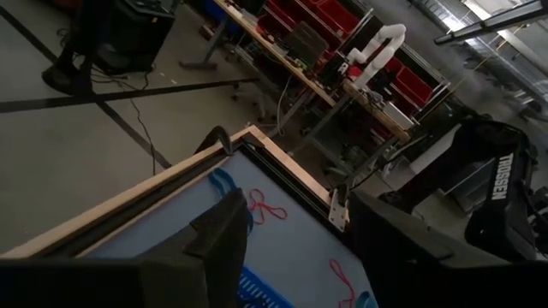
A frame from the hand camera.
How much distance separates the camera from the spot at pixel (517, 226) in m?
around 0.38 metres
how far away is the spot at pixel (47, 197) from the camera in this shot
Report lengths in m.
around 1.17 metres
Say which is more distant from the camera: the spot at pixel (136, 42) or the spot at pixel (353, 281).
the spot at pixel (136, 42)
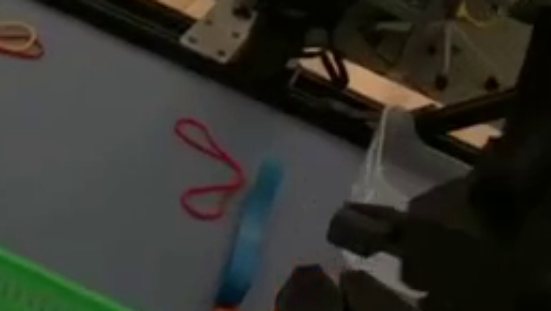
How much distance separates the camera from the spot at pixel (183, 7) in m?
around 0.76 metres
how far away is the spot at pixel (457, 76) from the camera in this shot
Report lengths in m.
around 3.22 metres
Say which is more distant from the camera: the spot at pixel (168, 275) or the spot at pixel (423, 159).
the spot at pixel (423, 159)
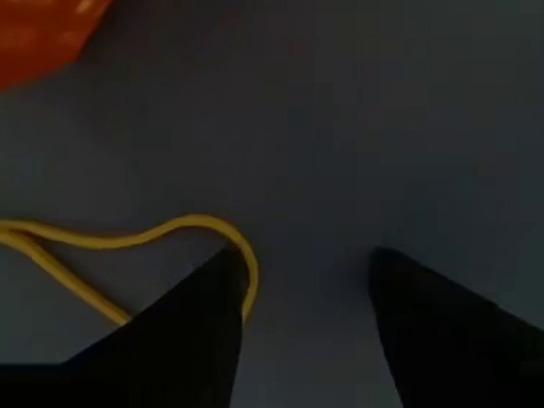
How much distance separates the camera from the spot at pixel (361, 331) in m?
around 0.11 metres
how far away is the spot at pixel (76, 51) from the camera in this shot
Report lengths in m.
around 0.09 metres
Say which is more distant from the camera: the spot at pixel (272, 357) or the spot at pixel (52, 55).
the spot at pixel (272, 357)
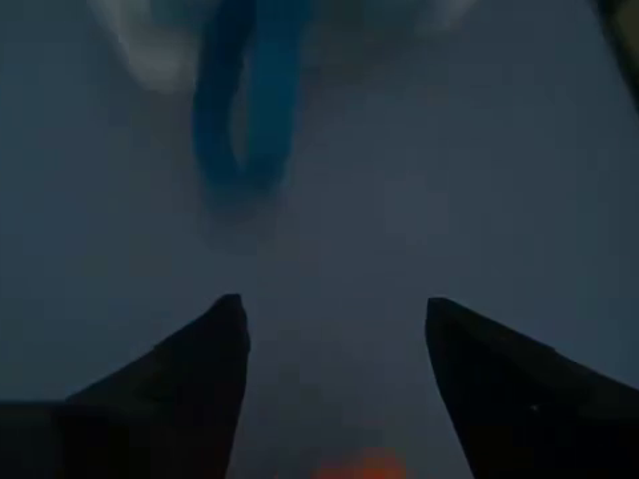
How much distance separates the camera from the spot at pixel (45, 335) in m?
around 0.15 metres
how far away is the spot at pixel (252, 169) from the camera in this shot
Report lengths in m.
around 0.18 metres
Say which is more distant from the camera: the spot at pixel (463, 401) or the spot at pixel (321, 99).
the spot at pixel (321, 99)
